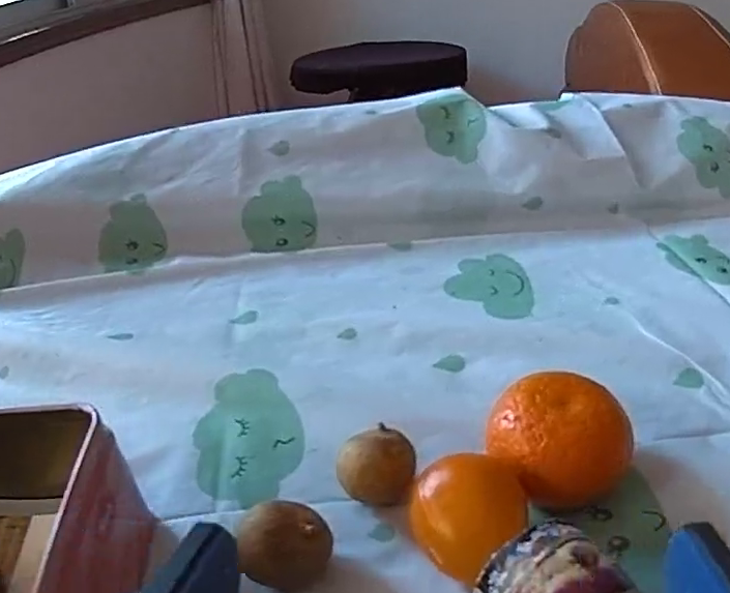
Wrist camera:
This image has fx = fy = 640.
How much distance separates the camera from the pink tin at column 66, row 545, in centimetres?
It's 13.8 centimetres away.
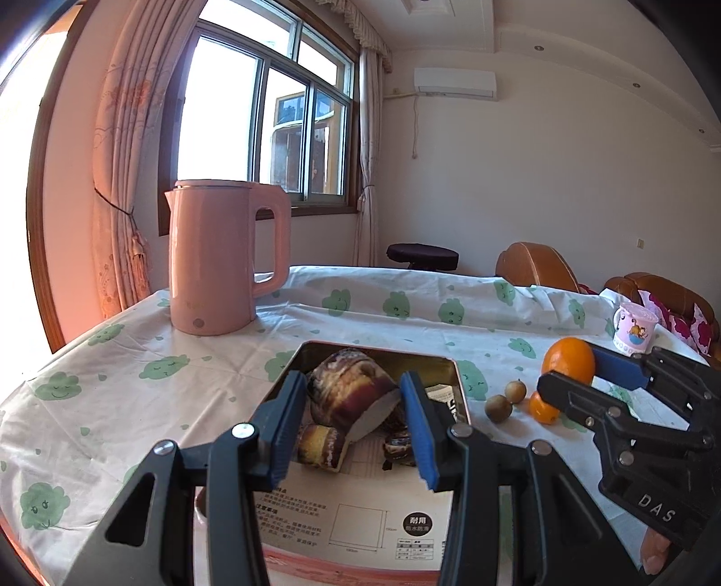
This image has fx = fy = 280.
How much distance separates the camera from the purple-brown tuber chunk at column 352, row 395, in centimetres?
It's 10.5 centimetres away.
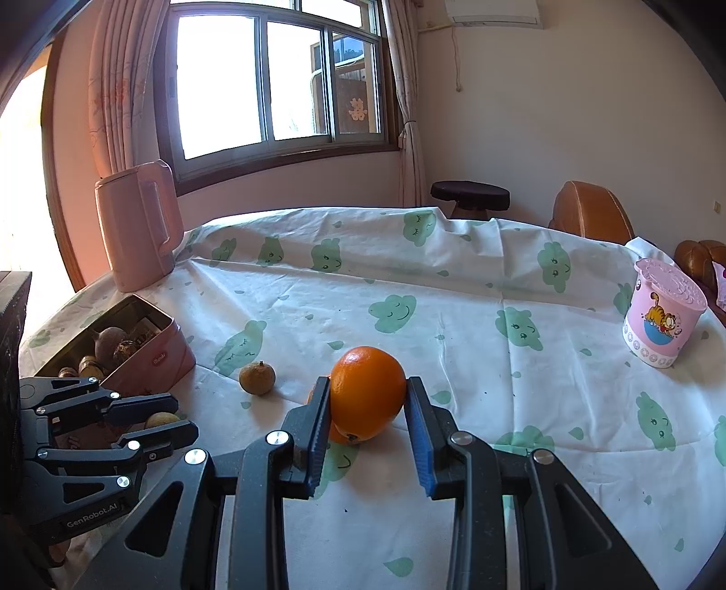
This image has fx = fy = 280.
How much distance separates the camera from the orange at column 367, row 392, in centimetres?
It's 10.4 centimetres away.
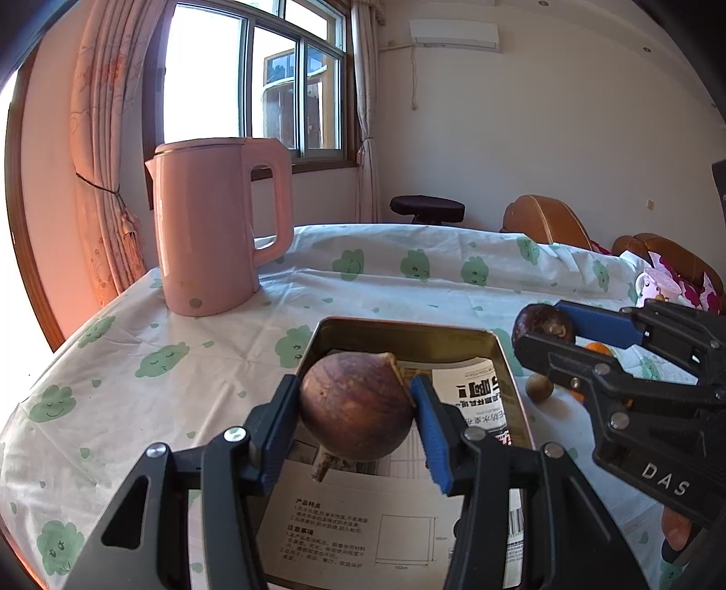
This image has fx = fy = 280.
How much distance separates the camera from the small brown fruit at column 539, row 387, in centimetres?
It's 18.8 centimetres away.
